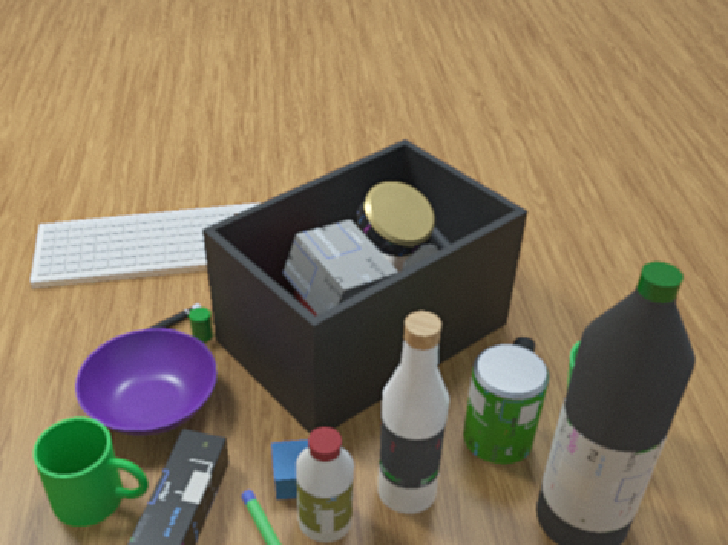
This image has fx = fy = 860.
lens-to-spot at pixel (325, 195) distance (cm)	102.7
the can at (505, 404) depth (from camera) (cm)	84.6
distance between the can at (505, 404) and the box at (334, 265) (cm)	21.9
